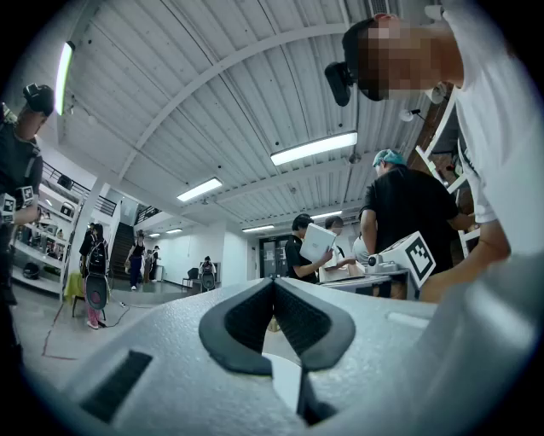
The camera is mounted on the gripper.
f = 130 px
Q1. Compare the depth of the point at (274,202) and the point at (294,157); which is closer to the camera? Tell me briefly.
A1. Going with the point at (294,157).

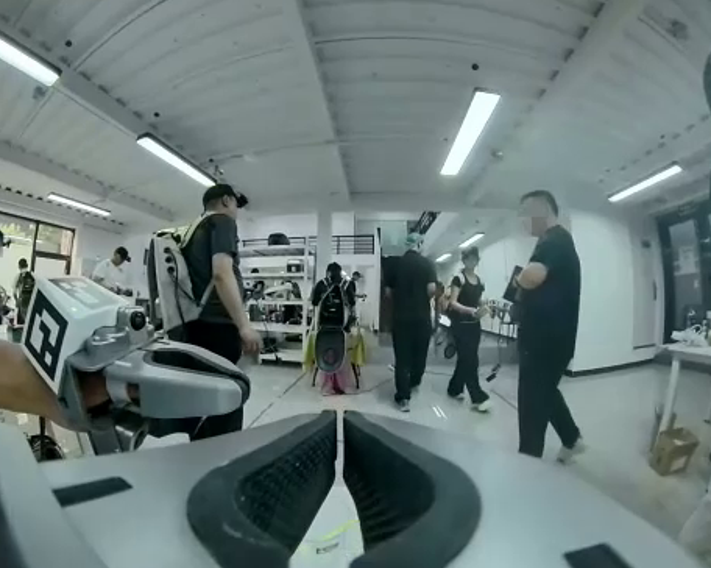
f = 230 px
Q2. Compare the depth of the point at (297,280) and the point at (409,95); which is closer to the camera? Tell me briefly.
A2. Going with the point at (409,95).

